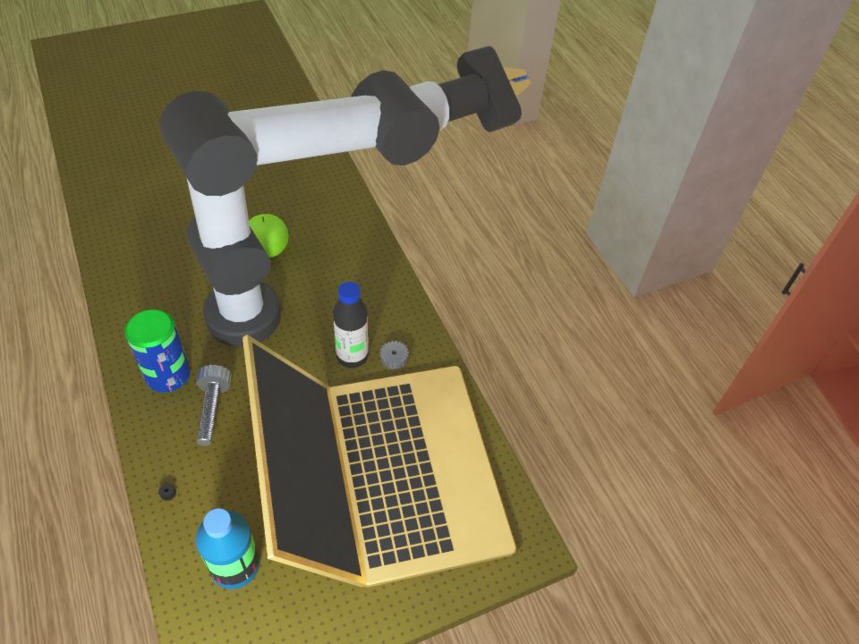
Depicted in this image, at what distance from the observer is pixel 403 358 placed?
117.3cm

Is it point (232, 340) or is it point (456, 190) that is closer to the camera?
point (232, 340)

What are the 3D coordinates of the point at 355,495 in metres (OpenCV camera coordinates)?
(-0.100, 0.235, 1.033)

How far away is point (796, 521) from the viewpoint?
2.072 meters

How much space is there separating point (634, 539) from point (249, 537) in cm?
138.0

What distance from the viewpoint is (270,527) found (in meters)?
0.842

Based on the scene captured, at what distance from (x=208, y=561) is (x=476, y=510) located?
34.9 cm

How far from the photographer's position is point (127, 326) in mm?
1052

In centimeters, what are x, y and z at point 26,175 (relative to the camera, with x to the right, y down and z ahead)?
(-143.9, -52.2, 273.7)

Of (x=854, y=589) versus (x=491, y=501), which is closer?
(x=491, y=501)

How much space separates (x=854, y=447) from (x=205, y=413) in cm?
194.1

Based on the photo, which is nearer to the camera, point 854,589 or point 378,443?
point 378,443

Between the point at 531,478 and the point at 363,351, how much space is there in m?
1.099

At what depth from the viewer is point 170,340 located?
1.055m

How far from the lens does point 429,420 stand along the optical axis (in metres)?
1.112

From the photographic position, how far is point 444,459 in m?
1.075

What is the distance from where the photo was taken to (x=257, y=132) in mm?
940
